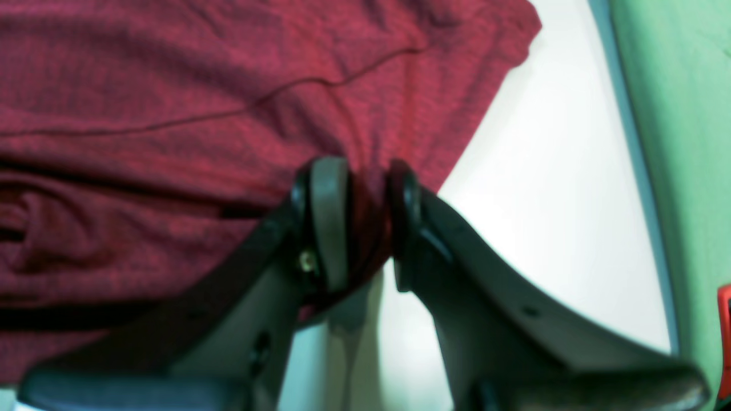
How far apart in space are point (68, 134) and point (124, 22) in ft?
0.136

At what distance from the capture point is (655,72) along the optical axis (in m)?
0.159

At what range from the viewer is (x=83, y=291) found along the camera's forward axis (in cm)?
9.1

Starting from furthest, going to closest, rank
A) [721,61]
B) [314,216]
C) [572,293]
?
[721,61] → [572,293] → [314,216]

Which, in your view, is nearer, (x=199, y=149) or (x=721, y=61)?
(x=199, y=149)

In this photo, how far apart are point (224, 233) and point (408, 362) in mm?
78

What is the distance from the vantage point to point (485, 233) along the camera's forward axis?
0.127m

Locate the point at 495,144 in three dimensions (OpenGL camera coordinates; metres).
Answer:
(0.056, 0.027, -0.137)

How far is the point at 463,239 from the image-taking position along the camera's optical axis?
76mm

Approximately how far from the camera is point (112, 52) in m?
0.104

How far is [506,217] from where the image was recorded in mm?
131

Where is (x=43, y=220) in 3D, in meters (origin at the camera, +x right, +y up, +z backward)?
(-0.095, -0.004, -0.091)

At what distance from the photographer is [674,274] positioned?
5.69 inches

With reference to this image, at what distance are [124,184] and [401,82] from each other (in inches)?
4.03

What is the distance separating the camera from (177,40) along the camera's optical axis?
108 millimetres

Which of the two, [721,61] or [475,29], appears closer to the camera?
[475,29]

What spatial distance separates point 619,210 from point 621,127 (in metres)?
0.044

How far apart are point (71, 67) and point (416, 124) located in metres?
0.119

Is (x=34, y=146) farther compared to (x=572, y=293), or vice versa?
(x=572, y=293)

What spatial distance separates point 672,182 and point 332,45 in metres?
0.171

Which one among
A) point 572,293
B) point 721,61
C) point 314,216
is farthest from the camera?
point 721,61

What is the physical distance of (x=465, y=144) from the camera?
122mm

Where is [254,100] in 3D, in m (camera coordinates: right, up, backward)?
(-0.040, 0.038, -0.112)
